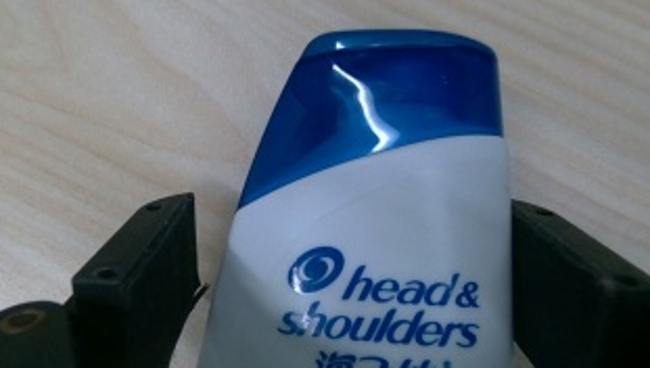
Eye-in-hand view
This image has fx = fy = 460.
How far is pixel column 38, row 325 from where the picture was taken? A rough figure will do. about 6 cm
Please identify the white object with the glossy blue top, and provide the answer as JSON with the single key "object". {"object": "shampoo bottle"}
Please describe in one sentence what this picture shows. The picture shows a white Head & Shoulders bottle with a blue cap positioned between two black gripper fingers above a light wood-grain surface.
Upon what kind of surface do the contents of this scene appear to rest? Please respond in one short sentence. The surface is pale, with a light wood-grain appearance.
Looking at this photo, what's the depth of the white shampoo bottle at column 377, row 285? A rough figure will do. about 7 cm
